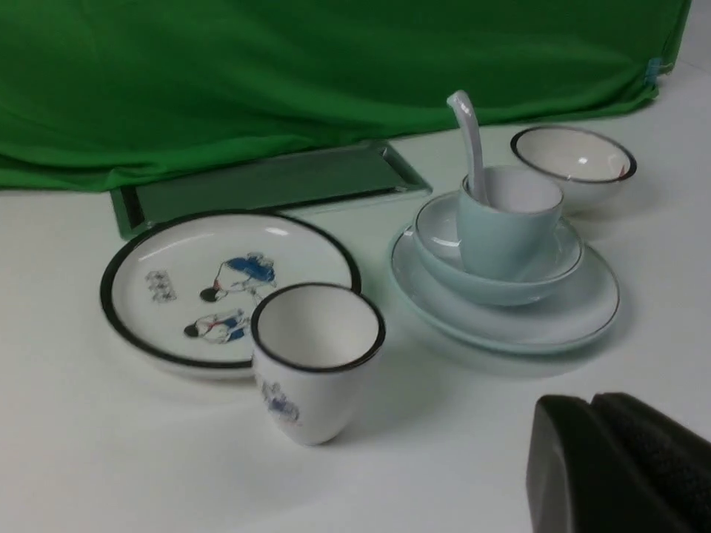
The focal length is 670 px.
Answer this for the image: the plate at <504, 326> closer to the camera than the point at <607, 400>? Write 1 for yes and 0 for no. Answer: 0
Answer this for the image: the point at <252, 166> closer to the camera than the point at <184, 352>? Write 1 for yes and 0 for no. Answer: 0
Answer this for the image: the point at <360, 301> closer to the camera than the point at <358, 264>? Write 1 for yes and 0 for no. Answer: 1
Can you estimate how far the point at <252, 166> is from the plate at <504, 326>? (Unit: centimeters) Use a full sentence. Answer: From the plate at <504, 326> to the point at <252, 166> it is 31.2 centimeters.
Tell me the distance between the camera and the point at <706, 171>. (Unit: centimeters) Use a full sentence. Answer: Measured from the camera, the point at <706, 171> is 75.3 centimeters away.
distance from camera to the point at <576, 168>? (Unit: centimeters) Use a full sentence. Answer: The distance from the camera to the point at <576, 168> is 66.3 centimeters.
